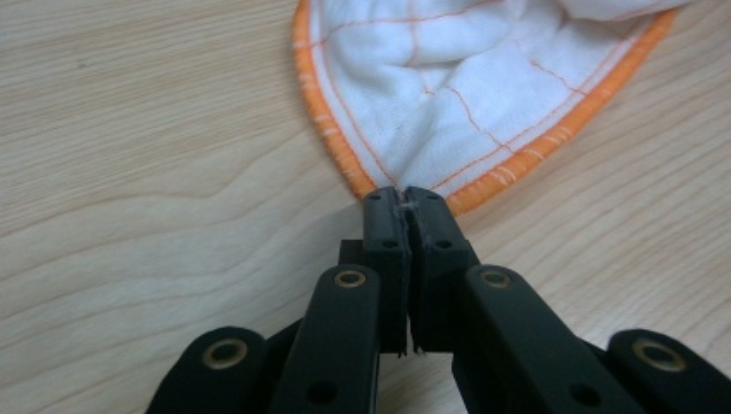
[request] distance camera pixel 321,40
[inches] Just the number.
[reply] 5.1
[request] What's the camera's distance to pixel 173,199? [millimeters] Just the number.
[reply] 115
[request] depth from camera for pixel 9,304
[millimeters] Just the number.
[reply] 100
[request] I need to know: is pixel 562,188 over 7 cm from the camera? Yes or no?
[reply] yes
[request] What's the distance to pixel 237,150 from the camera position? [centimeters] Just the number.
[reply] 12.4
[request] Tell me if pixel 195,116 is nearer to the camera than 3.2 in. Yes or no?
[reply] no
